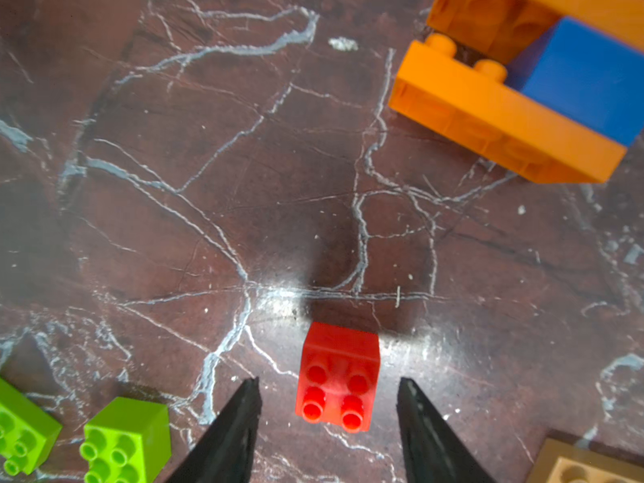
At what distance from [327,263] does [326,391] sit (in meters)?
0.049

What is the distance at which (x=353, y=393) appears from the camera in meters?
0.105

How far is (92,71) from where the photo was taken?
12.3cm

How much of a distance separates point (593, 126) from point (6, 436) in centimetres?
29.9

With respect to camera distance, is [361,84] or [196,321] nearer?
[361,84]

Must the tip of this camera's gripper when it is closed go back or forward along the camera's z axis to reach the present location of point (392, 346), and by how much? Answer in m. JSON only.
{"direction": "forward", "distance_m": 0.029}

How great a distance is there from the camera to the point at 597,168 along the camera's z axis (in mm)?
72

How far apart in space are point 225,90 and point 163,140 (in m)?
0.036

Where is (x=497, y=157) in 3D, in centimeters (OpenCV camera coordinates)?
(6.6, -2.9, 10.0)

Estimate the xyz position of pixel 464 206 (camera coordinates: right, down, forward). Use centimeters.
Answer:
(5.8, -1.3, 10.9)

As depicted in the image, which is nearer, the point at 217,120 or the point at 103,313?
the point at 217,120

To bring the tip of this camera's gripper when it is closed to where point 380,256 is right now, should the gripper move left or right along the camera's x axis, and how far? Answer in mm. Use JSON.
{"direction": "right", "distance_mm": 23}

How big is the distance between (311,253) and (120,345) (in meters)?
0.117

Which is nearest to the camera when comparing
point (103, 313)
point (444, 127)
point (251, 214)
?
point (444, 127)

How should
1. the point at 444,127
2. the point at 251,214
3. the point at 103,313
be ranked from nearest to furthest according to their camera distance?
the point at 444,127 → the point at 251,214 → the point at 103,313

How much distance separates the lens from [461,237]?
0.365 ft

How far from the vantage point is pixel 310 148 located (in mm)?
114

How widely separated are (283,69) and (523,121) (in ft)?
0.286

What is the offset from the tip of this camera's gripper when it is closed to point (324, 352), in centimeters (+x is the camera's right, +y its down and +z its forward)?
(-0.1, -0.8, 1.4)

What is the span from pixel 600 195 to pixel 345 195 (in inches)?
3.81

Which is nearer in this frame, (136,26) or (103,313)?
(136,26)

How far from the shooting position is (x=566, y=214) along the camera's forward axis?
0.340ft

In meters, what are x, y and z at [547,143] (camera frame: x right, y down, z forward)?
(0.062, -0.025, 0.073)

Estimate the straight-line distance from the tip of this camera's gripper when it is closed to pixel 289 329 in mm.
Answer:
41

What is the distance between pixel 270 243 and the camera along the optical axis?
4.91 inches

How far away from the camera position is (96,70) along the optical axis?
0.401 ft

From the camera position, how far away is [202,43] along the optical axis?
0.113 m
